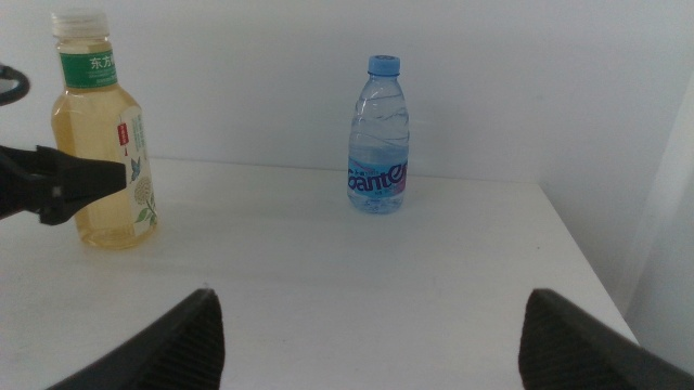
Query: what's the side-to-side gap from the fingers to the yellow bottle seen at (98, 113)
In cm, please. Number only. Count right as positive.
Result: -20.7
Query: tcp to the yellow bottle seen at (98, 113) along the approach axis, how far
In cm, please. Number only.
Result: 29.1
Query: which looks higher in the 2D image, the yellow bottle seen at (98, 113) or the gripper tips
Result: the yellow bottle seen at (98, 113)
